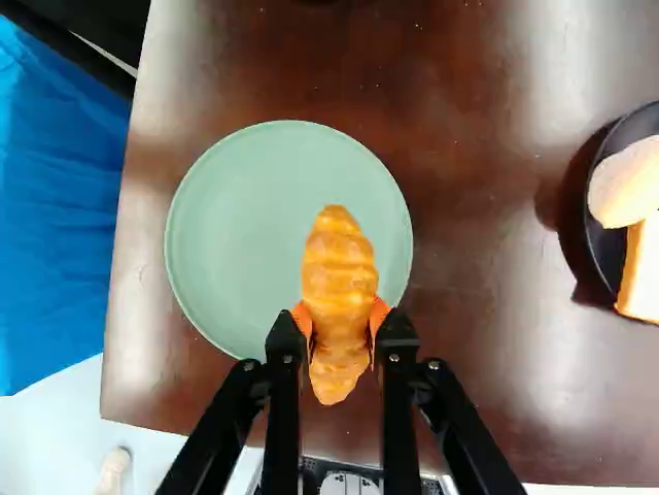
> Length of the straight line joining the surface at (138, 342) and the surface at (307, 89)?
34 cm
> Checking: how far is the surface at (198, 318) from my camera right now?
26 cm
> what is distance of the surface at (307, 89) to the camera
27 cm
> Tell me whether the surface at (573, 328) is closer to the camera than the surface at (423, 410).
Nope
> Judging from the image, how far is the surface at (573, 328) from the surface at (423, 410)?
26 cm
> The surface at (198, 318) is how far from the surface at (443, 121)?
34 cm
